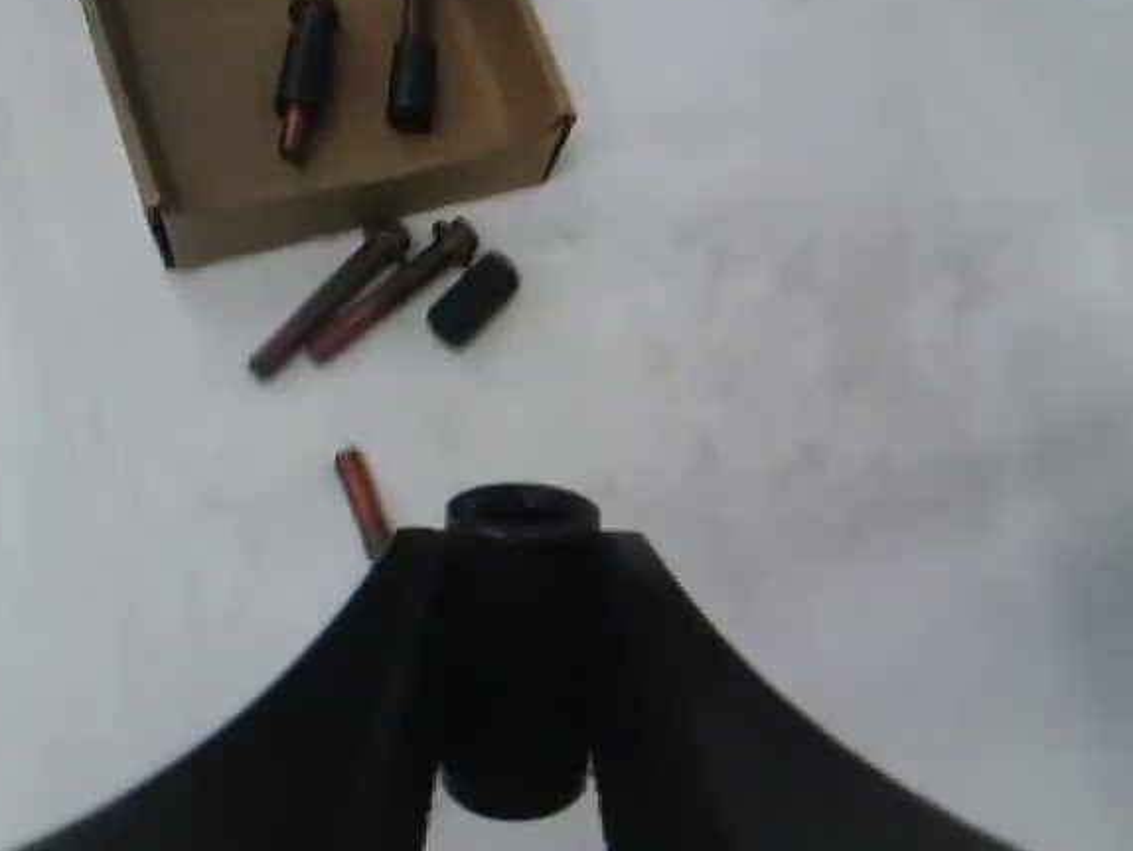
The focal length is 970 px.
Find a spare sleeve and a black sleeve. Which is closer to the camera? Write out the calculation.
Spare sleeve: at (472, 299), depth ≈ 34.9 cm
Black sleeve: at (518, 696), depth ≈ 10.6 cm
Depths: 10.6 < 34.9
Closer to the camera: black sleeve
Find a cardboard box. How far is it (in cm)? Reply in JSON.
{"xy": [370, 198], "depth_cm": 35.0}
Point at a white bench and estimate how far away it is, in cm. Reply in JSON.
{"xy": [824, 303], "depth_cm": 39.0}
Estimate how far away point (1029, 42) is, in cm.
46.4
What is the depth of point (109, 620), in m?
0.302
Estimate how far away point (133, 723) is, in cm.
29.2
